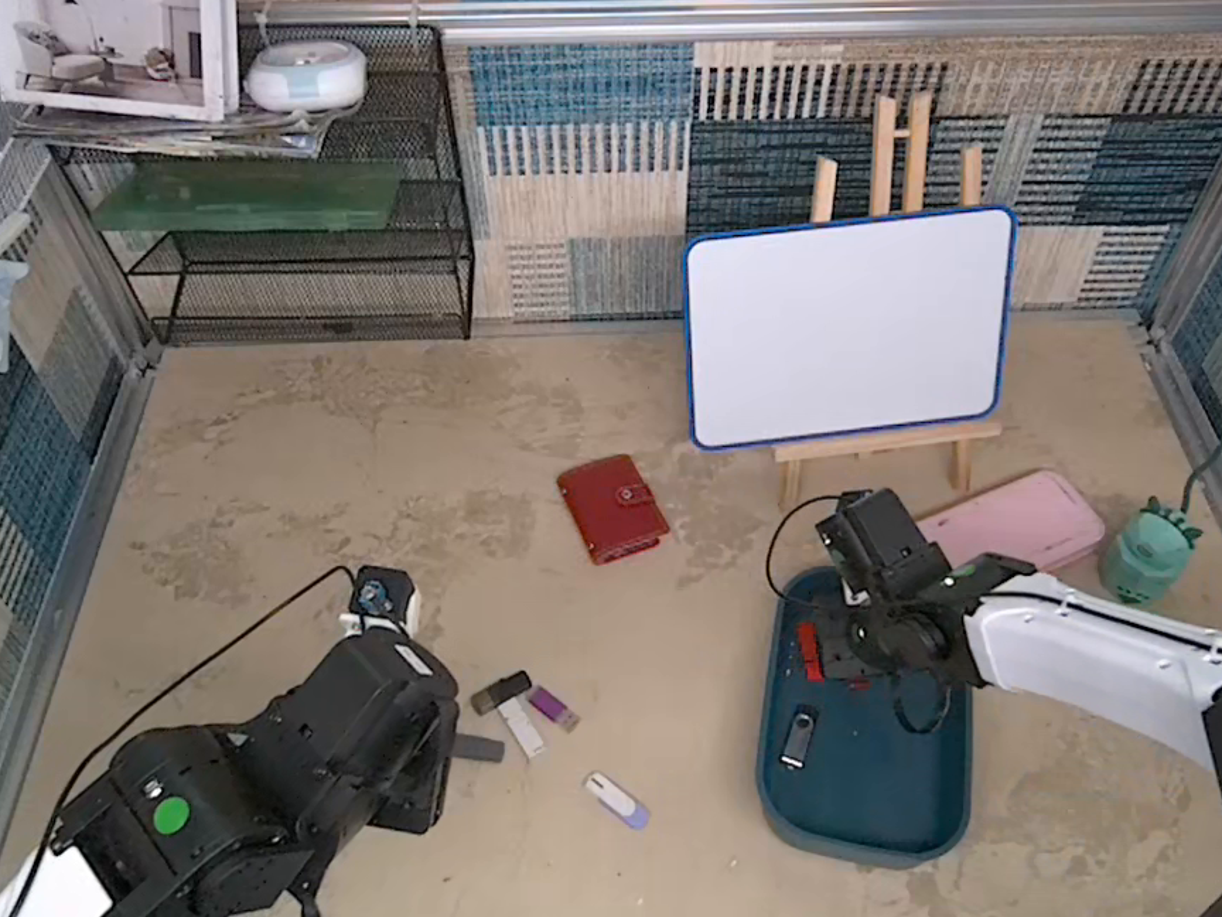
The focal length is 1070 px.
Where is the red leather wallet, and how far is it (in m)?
(620, 520), 1.058 m
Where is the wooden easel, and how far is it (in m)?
(787, 460), 1.037 m
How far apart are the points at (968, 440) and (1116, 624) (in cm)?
49.2
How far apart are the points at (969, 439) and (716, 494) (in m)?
0.25
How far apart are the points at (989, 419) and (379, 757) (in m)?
0.73
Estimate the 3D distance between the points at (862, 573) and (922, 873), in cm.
27.4
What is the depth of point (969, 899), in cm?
84.8
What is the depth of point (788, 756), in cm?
90.1
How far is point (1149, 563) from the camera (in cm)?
96.0
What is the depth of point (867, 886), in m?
0.85
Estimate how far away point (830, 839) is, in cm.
80.1
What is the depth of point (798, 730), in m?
0.92
